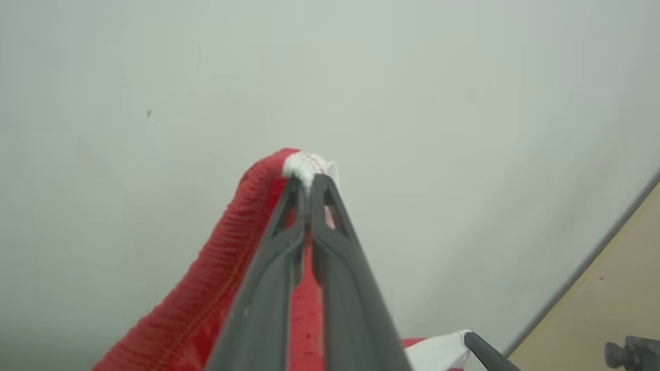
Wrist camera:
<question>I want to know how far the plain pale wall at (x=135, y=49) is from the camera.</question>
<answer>0.319 m</answer>
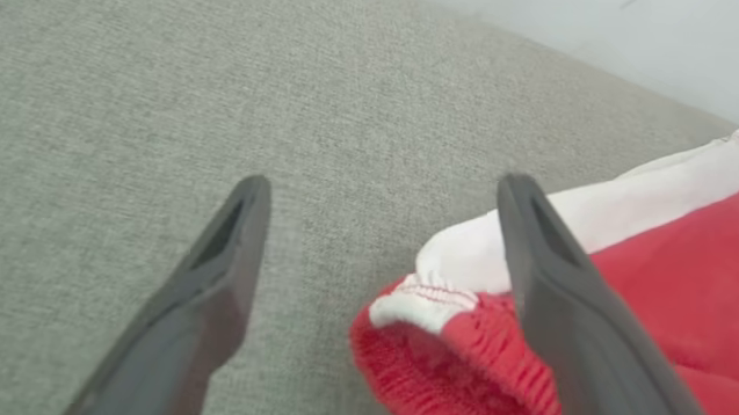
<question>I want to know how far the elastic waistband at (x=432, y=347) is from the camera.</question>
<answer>0.138 m</answer>
